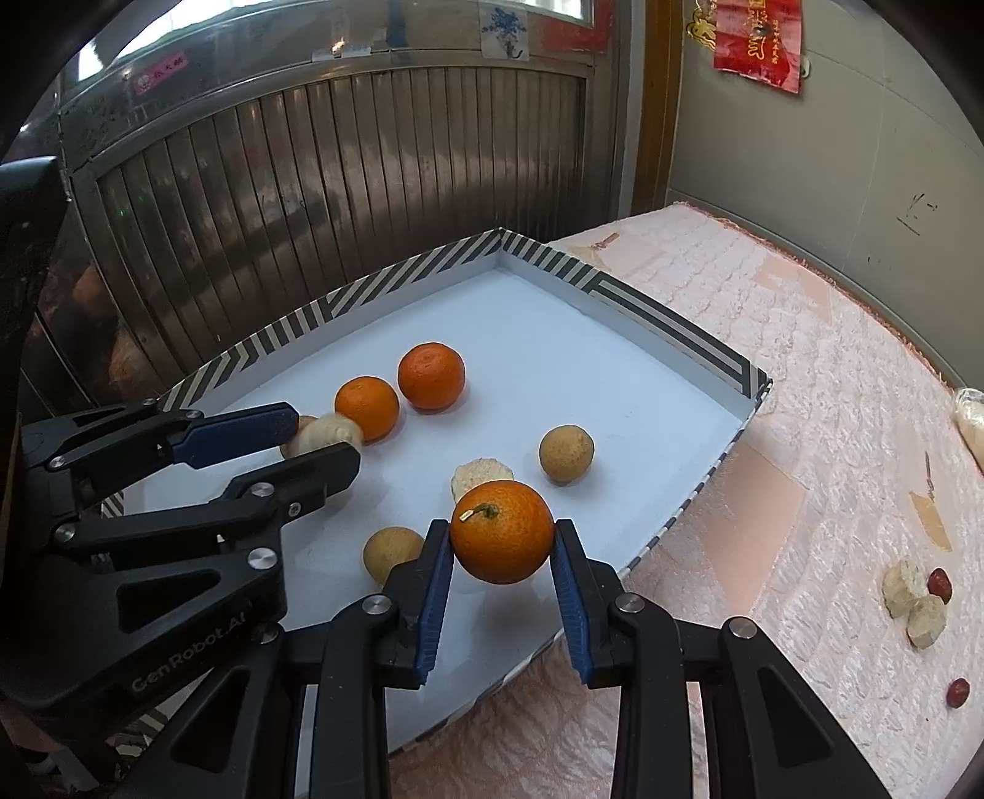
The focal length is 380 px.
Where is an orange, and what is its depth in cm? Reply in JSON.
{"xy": [500, 522], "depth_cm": 10.4}
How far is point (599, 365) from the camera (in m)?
0.214
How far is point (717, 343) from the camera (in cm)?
17.8
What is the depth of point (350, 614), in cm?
7.0
